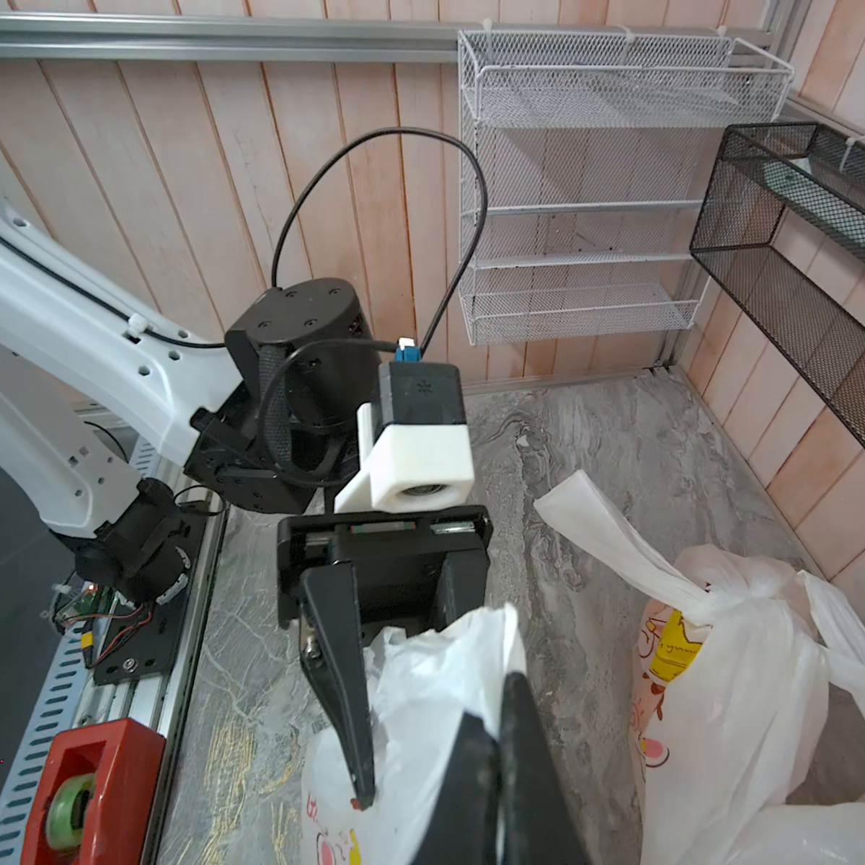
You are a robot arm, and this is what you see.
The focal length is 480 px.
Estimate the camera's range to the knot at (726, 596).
Somewhere near 36.2 centimeters.
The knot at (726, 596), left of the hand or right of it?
For the knot at (726, 596), it's right.
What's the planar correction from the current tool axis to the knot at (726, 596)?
Move the gripper 16.5 centimeters to the right and 18.0 centimeters down.
